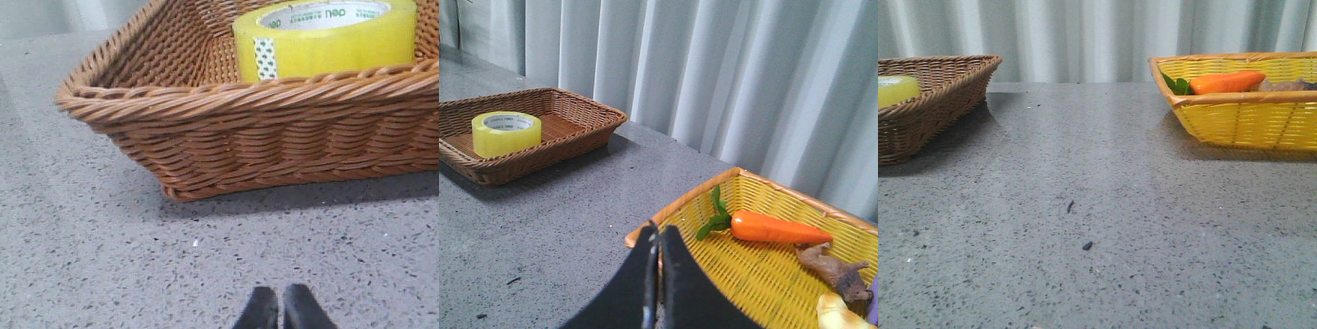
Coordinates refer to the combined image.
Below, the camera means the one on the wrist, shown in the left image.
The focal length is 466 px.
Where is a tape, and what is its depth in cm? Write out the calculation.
Position in the image: (325, 36)
Edges: (236, 45), (414, 26)
Span in pixels = √((414 − 236)² + (45 − 26)²) = 179 px
Real span ≈ 10.2 cm
Distance from the camera = focal length × real span / span in pixels = 466 × 10.2 / 179 = 26.6 cm
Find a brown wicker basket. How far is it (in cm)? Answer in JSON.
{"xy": [304, 105], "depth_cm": 18.6}
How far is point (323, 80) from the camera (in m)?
0.188
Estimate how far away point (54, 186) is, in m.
0.277
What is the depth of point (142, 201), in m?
0.253
